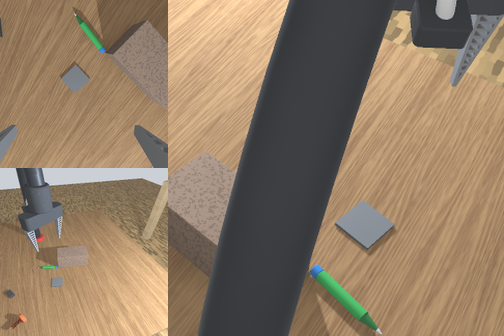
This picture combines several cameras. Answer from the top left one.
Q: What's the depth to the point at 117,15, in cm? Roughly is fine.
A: 33 centimetres
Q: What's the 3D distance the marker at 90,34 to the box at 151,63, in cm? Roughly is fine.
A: 14 centimetres
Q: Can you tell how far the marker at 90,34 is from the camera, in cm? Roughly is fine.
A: 32 centimetres
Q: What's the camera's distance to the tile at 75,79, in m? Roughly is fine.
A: 0.36 metres
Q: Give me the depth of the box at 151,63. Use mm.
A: 283 millimetres
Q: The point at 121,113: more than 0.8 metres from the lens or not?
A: nope
